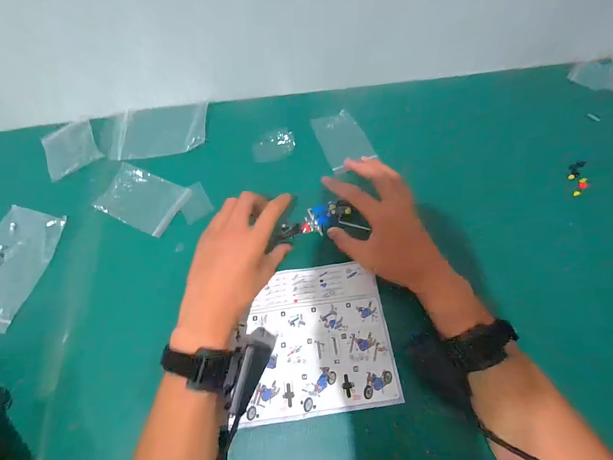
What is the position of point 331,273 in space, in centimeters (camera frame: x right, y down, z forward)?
(3.5, 6.0, 36.7)

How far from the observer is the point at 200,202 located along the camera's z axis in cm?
42.2

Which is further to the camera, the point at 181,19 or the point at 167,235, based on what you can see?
the point at 181,19

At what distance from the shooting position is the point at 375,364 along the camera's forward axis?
32.1 centimetres

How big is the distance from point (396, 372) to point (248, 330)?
0.612 feet

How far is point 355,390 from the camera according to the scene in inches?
12.19

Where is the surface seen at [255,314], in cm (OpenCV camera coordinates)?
(-6.6, 11.0, 34.8)

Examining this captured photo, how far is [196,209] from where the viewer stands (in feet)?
1.364

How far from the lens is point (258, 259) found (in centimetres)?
30.0

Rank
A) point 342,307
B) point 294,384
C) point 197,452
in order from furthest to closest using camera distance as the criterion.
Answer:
point 342,307 > point 294,384 > point 197,452

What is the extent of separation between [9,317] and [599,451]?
68.1 cm

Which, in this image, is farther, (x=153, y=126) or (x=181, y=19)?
(x=181, y=19)

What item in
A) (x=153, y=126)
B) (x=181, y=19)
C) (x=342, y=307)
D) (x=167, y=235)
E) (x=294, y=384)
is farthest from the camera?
(x=181, y=19)

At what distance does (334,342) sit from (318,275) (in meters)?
0.086

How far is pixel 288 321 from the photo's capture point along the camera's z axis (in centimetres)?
33.7

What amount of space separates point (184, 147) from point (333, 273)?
34.1 cm

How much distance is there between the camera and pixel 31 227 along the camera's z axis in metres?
0.411

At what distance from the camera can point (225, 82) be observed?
0.790 meters

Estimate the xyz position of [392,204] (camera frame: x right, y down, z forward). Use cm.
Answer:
(10.8, -3.3, 33.6)

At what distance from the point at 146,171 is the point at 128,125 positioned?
0.396ft

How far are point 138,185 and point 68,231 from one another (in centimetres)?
11.8

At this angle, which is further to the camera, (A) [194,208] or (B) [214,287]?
(A) [194,208]

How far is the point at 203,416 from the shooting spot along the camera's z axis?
0.256 meters
